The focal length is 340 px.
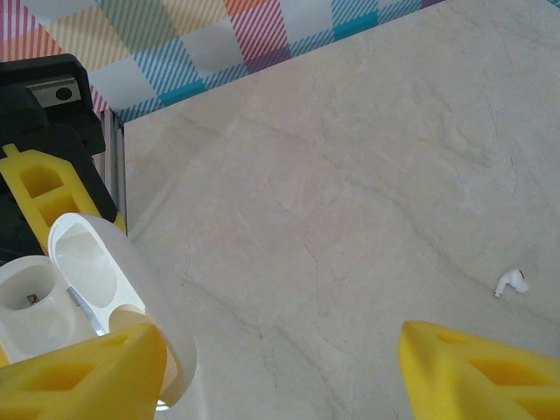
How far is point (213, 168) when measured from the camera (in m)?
0.50

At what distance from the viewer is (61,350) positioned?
0.07 metres

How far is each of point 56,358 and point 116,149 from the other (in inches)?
22.33

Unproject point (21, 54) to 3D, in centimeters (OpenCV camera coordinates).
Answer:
(-38.7, -23.8, 51.9)

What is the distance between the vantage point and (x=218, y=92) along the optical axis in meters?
0.59

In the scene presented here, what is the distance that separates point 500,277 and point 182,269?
354 millimetres

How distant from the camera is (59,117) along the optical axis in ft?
0.47

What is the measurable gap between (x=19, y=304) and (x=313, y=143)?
0.42 meters

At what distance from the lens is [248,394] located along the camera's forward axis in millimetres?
342

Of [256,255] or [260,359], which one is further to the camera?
[256,255]

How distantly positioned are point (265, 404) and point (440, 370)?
30.9cm

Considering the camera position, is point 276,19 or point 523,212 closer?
point 523,212

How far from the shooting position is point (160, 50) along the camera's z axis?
1.879 ft

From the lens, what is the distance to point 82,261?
0.322 ft

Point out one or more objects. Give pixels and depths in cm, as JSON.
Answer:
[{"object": "pale marbled table", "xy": [350, 176], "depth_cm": 44.3}]

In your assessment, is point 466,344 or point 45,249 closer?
point 466,344

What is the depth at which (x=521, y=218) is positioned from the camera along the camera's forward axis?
367mm

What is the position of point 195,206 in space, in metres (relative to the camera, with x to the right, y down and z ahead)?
(-0.111, -0.006, 0.475)
